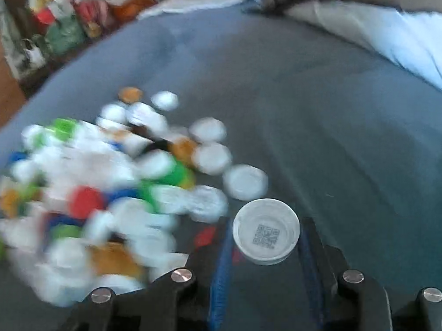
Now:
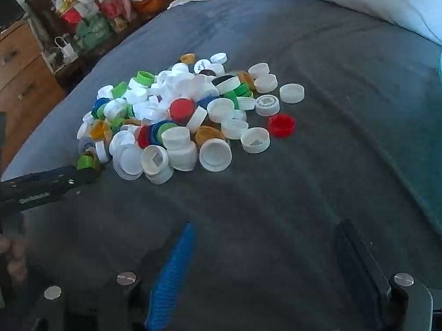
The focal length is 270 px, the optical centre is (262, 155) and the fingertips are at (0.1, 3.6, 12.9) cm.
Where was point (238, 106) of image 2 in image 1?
[160, 208]
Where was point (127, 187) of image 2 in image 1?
[20, 300]
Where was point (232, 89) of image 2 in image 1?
[161, 172]
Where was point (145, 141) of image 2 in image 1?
[42, 243]
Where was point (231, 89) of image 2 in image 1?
[160, 171]
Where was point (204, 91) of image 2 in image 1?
[116, 181]
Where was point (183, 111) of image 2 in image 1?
[86, 209]
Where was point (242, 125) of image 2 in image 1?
[161, 245]
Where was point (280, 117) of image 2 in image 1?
[220, 230]
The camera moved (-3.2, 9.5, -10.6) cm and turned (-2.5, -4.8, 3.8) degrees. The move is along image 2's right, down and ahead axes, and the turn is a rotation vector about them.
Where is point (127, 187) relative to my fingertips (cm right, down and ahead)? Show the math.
In image 1: (20, 300)
Lens distortion: too large to triangulate
Depth ≈ 27.5 cm
Right of the camera ≈ -15.2 cm
Down from the camera ≈ 3.7 cm
From the fingertips = (right, down, depth) - fingertips = (-15.2, 3.7, 27.5) - (0.1, 3.6, 12.9) = (-15.3, 0.1, 14.6) cm
Would the fingertips close on that exact spot? no
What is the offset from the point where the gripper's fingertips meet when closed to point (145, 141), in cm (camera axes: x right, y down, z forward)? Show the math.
In image 1: (42, 243)
Lens distortion: too large to triangulate
Depth ≈ 29.6 cm
Right of the camera ≈ -13.7 cm
Down from the camera ≈ -1.6 cm
From the fingertips = (right, down, depth) - fingertips = (-13.7, -1.6, 29.6) - (0.1, 3.6, 12.9) = (-13.8, -5.2, 16.7) cm
Would the fingertips close on that exact spot? no
